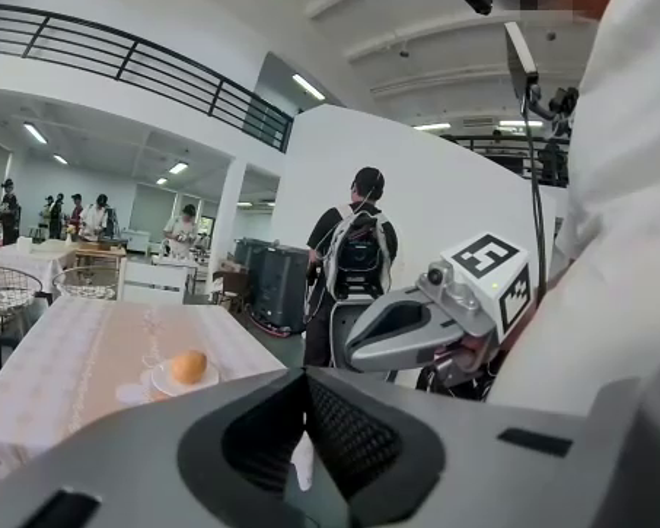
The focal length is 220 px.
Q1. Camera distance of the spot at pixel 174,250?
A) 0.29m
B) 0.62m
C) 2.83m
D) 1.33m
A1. C

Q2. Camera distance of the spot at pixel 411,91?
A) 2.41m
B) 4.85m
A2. B

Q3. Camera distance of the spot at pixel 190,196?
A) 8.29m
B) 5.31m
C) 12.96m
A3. B

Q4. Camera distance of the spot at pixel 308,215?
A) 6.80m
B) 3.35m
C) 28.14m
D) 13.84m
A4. B

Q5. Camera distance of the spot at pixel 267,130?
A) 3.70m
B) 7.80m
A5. A

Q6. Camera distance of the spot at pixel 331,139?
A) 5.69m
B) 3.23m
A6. B

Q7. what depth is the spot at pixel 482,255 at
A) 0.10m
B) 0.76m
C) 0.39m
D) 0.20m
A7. D

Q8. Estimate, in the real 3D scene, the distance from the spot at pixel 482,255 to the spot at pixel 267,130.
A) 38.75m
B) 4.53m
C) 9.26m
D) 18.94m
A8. B

